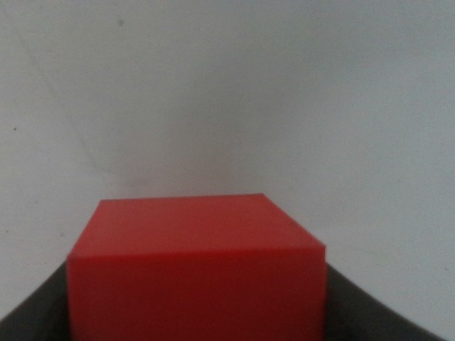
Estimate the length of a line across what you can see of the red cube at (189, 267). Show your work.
True size ≈ 5.8 cm
Edges: (67, 267), (325, 267)
Size in the image = 325 - 67 = 258 px
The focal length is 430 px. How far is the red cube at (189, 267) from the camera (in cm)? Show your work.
Depth = focal length × true size / size in the image = 430 × 5.8 / 258 = 9.7 cm
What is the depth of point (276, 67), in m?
0.154
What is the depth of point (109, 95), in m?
0.148
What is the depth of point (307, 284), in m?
0.094
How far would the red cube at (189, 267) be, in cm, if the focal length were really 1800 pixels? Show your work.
Depth = focal length × true size / size in the image = 1800 × 5.8 / 258 = 40.5 cm
